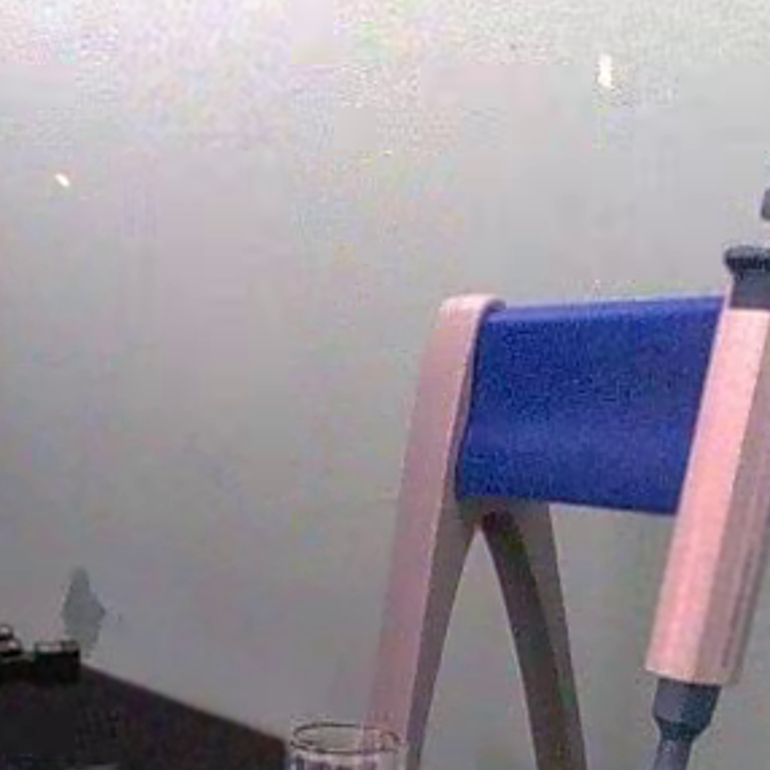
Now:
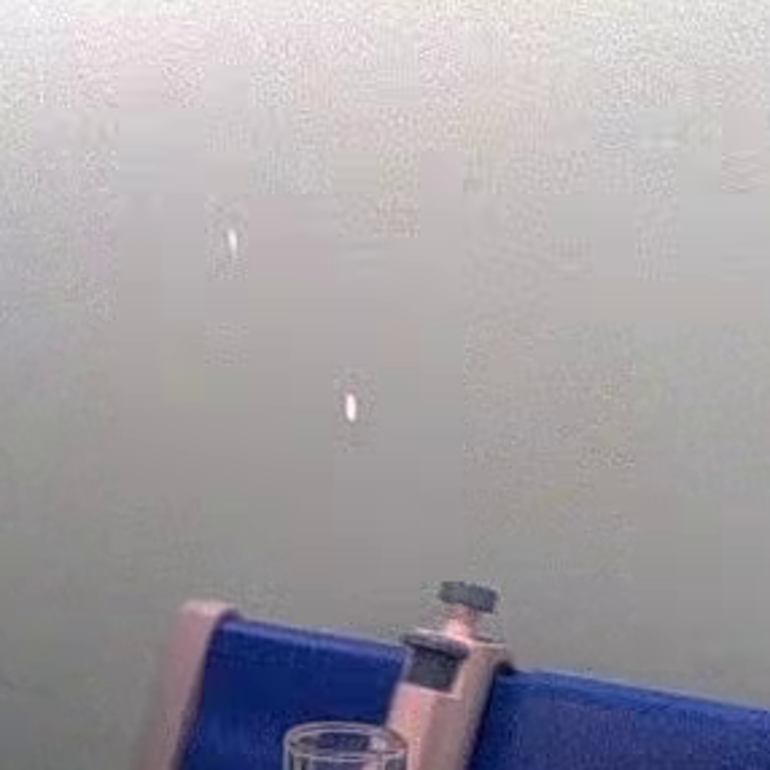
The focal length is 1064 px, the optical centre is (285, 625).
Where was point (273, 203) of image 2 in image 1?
out of view
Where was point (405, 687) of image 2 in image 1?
[730, 315]
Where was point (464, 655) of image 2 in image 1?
out of view
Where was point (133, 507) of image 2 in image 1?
[361, 245]
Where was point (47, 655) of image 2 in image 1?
[283, 423]
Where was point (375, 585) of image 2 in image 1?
[646, 275]
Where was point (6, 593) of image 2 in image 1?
[235, 367]
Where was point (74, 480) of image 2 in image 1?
[294, 230]
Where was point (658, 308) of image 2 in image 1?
out of view
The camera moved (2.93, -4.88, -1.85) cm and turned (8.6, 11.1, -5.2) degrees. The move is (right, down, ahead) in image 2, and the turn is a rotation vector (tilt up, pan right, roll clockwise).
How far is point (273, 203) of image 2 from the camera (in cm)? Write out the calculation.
In image 1: out of view, so can't triangulate
Depth ≈ 52.5 cm
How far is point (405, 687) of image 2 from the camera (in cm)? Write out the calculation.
In image 1: (730, 315)
Lens distortion: small
Corrected for the turn = (730, 315) rotated by (-8.6, -11.1, 5.2) degrees = (511, 524)
Disparity in y = 524 - 687 = -163 px
Pixels from centre = 524 - 625 = -101 px
Depth = (focal length × move down - pixels from centre × move ahead) / disparity = (1064 × (-4.88) - (-101) × (-1.85)) / (-163) = (-5192.32 - 186.85) / (-163) = -5379.17 / (-163) = 33.0 cm
